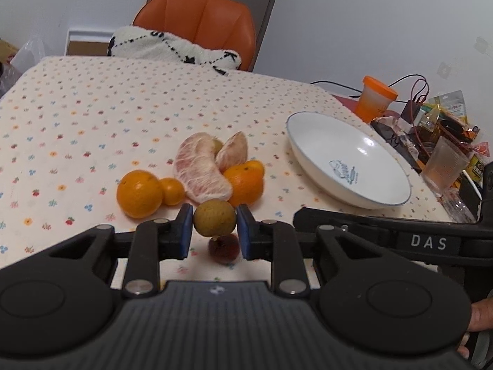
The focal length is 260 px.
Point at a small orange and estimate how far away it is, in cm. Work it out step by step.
Position in the image: (172, 191)
Endpoints: (171, 177), (175, 206)
Size in the image = √((175 - 171)² + (206 - 177)²) = 29 px
Actual size ≈ 2.4 cm
Distance from the camera = focal length × actual size / size in the image = 260 × 2.4 / 29 = 21.5 cm
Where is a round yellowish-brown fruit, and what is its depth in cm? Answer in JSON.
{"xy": [214, 217], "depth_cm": 13.9}
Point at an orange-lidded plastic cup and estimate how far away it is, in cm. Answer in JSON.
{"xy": [375, 99], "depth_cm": 54.2}
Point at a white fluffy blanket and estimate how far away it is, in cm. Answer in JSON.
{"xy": [177, 48], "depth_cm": 84.6}
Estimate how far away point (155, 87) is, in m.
0.414
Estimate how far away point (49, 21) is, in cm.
125.7
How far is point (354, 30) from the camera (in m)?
1.062
